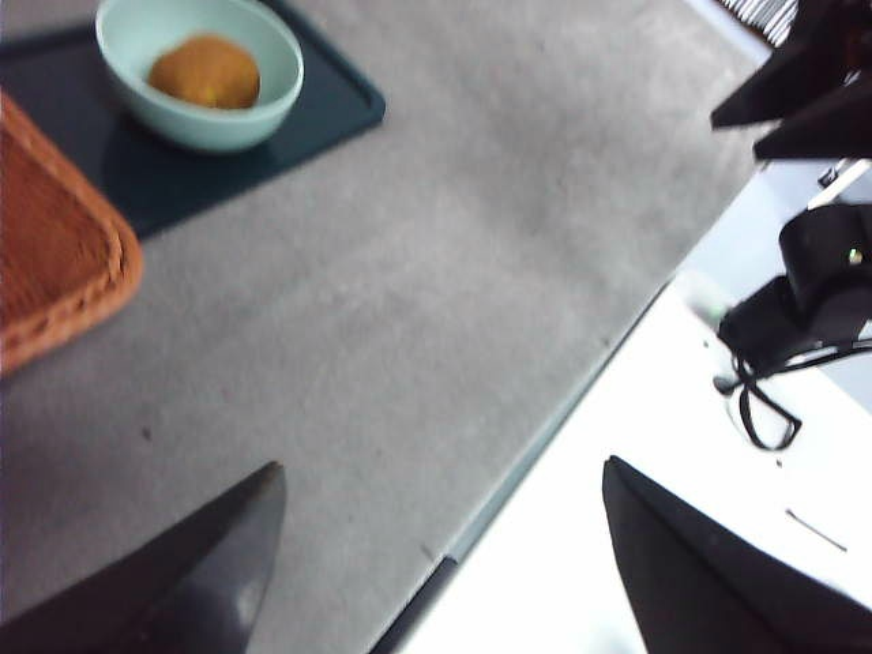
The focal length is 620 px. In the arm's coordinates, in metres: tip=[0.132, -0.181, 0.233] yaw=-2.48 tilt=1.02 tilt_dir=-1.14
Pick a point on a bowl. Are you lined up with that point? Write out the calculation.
Bowl: pixel (138, 30)
Spot straight below the gripper: (290, 646)
Error right in the picture ≈ -0.153 m
Error up in the picture ≈ 0.344 m
Picture right, in the arm's axes = (cos(yaw), sin(yaw)) = (cos(-2.48), sin(-2.48)) = (-0.789, -0.614)
Picture up, in the arm's axes = (-sin(yaw), cos(yaw)) = (0.614, -0.789)
Move = error right × picture right + error up × picture up = -0.153 × (-0.789, -0.614) + 0.344 × (0.614, -0.789) = (0.332, -0.177) m
Goal = tip + move = (0.132, -0.181) + (0.332, -0.177) = (0.464, -0.358) m
Length of the move = √(0.332² + (-0.177)²) = 0.376 m
Lined up (within 0.02 m)? 0.376 ≥ 0.02, so no
